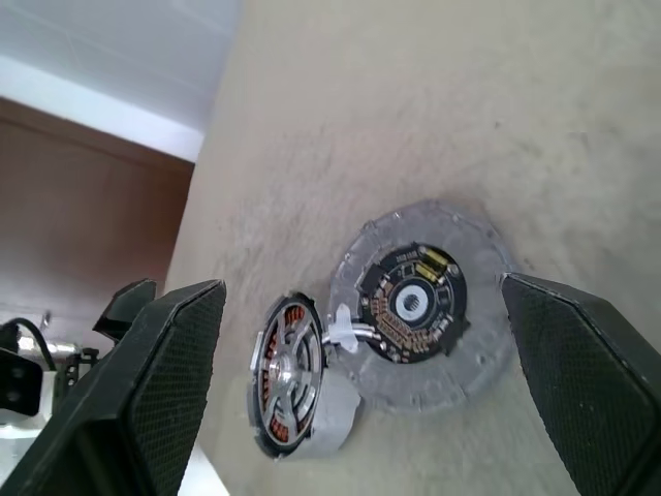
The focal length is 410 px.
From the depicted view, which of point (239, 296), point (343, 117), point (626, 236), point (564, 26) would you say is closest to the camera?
point (626, 236)

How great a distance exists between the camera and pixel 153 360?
6.5 centimetres

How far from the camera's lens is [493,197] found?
6.38 inches

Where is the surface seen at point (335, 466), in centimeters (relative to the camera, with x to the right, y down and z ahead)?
(0.4, 11.5, 21.1)

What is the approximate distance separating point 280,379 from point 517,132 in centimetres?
17.7

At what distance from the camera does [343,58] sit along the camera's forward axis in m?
0.31

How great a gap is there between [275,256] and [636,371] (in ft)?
0.96

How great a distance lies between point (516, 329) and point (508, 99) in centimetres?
11.2

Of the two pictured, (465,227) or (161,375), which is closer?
(161,375)

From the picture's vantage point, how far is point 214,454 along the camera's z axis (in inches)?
14.81

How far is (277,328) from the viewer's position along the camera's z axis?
10.12 inches

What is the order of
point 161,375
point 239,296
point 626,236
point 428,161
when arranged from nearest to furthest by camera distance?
point 161,375, point 626,236, point 428,161, point 239,296

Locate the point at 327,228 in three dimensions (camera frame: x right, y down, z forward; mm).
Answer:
(1, -12, 272)

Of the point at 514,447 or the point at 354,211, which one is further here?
the point at 354,211

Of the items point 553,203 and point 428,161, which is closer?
point 553,203

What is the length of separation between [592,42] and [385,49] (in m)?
0.14

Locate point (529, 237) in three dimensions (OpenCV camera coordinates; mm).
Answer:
(73, -4, 145)

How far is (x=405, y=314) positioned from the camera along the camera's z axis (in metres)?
0.18

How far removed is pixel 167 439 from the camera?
68 millimetres

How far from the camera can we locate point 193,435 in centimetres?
7.9

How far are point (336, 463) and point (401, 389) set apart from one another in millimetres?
73

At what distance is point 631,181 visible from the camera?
0.399 ft
